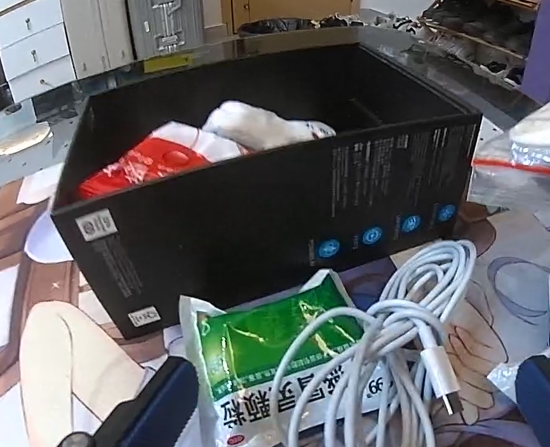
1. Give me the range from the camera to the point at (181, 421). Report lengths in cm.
roughly 9.4cm
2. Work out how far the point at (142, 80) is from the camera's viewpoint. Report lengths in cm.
roughly 20.3cm
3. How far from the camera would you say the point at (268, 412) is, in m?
roughly 0.124m
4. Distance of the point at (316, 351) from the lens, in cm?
roughly 13.6cm
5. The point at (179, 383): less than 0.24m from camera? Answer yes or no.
yes
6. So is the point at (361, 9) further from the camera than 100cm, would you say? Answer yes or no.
yes
